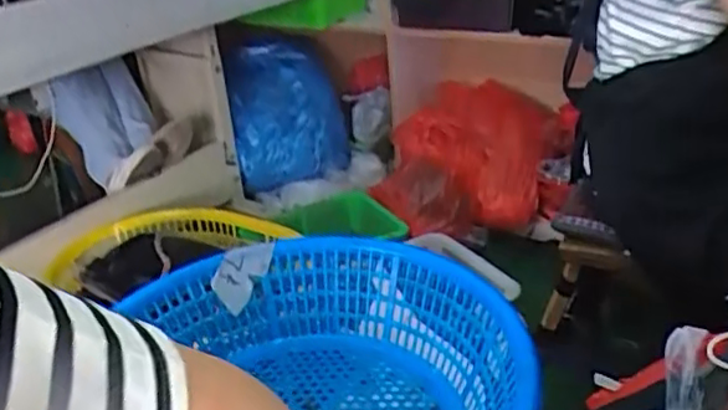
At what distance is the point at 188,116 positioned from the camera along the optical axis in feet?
5.74

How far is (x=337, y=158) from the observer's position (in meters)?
1.75

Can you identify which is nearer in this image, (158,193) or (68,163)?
(158,193)

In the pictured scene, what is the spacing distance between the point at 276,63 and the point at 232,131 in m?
0.19

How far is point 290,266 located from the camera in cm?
96.5

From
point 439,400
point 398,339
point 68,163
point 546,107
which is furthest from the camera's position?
point 68,163

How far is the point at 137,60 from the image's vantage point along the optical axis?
1.74 metres

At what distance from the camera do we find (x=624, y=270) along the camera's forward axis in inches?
44.13

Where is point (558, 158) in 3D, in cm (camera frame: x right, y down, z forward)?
(45.0, -10.8, 166.5)

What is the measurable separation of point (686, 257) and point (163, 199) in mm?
1124

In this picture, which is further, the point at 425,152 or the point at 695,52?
the point at 425,152

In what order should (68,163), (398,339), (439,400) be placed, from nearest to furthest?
1. (439,400)
2. (398,339)
3. (68,163)

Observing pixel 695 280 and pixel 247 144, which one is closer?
pixel 695 280

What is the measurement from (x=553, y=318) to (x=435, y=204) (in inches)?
18.98

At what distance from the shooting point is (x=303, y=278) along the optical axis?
0.97 metres

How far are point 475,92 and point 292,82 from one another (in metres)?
0.44

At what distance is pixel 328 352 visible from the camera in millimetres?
940

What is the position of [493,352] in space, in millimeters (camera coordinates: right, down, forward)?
(145, 164, 803)

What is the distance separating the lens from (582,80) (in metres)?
1.16

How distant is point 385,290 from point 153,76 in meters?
1.08

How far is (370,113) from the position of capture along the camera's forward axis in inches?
68.62

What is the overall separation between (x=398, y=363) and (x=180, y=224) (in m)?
0.80

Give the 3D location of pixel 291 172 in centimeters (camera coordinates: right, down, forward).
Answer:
(-17.8, -8.1, 176.4)
